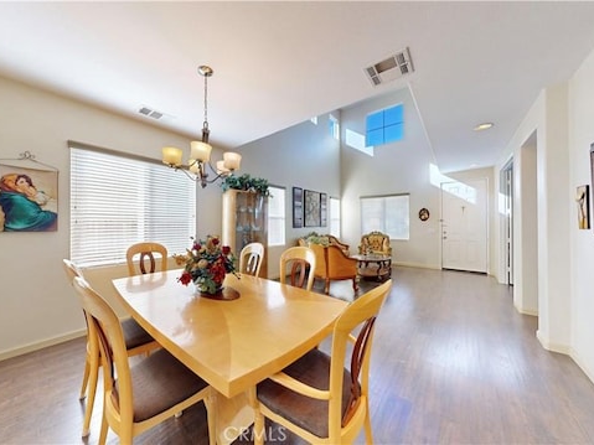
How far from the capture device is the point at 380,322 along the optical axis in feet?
10.5

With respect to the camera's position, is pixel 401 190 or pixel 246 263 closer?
pixel 246 263

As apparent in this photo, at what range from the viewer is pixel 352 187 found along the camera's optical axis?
7821 millimetres

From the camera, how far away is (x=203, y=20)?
1.59m

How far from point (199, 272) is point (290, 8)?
173 centimetres

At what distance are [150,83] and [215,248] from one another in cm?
179

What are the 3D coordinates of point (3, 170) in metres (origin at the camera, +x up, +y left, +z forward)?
(0.47, 2.66, 2.10)

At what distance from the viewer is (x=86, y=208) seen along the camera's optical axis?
8.68 feet

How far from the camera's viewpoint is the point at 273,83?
7.65ft

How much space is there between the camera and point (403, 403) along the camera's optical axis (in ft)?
5.83

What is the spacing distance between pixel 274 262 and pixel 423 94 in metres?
3.93

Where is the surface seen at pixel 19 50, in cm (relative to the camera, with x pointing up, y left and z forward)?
(131, 212, 178)

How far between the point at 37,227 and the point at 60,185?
46 cm

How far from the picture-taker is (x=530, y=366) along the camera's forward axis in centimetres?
227

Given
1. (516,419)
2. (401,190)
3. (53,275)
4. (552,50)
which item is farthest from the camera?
(401,190)

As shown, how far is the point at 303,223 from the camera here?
631 centimetres

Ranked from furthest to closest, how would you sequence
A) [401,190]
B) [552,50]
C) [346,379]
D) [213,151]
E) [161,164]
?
1. [401,190]
2. [213,151]
3. [161,164]
4. [552,50]
5. [346,379]

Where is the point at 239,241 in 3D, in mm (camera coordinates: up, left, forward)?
(-311, 989, 4197)

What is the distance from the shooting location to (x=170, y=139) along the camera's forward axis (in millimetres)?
3398

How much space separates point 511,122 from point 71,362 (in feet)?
17.8

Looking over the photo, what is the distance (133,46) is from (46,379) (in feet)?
8.71

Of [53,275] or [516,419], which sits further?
[53,275]
